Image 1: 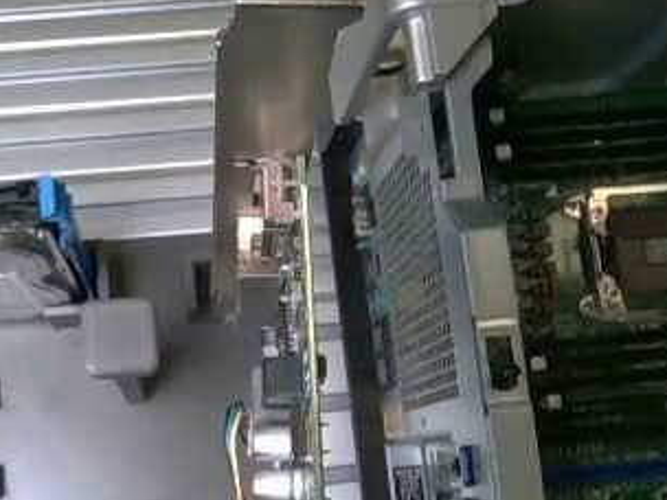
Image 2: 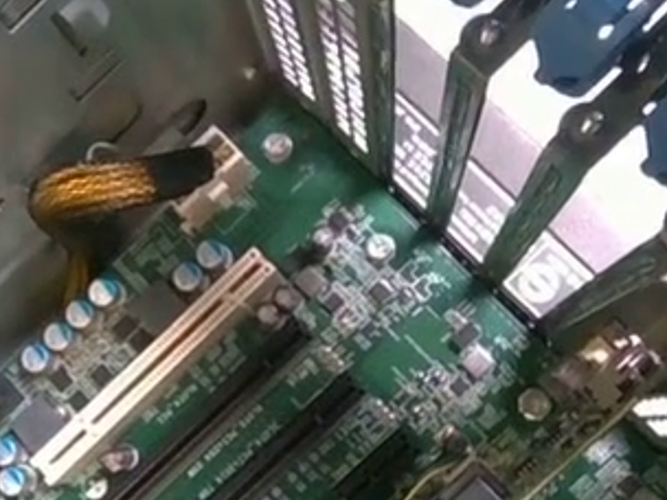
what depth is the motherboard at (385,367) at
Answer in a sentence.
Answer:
The estimated depth of the motherboard at (385,367) from the camera is 0.237 metres.
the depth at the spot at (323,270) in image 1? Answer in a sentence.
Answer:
Relative to the camera, the spot at (323,270) in image 1 sits at a depth of 0.488 metres.
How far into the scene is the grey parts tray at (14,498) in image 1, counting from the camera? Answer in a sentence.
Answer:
The camera sees the grey parts tray at (14,498) in image 1 at a depth of 0.423 metres.
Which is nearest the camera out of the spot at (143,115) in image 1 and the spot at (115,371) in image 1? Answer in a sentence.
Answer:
Of the spot at (143,115) in image 1 and the spot at (115,371) in image 1, the camera is closer to the spot at (115,371) in image 1.
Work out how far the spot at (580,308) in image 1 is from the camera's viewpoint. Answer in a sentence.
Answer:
Seen from the camera, the spot at (580,308) in image 1 lies at a depth of 0.487 metres.
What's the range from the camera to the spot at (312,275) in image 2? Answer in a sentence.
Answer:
The camera sees the spot at (312,275) in image 2 at a depth of 0.241 metres.
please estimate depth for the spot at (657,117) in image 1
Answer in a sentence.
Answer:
The distance between the camera and the spot at (657,117) in image 1 comes out to 0.520 metres.
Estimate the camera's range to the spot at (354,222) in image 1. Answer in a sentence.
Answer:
The camera sees the spot at (354,222) in image 1 at a depth of 0.473 metres.
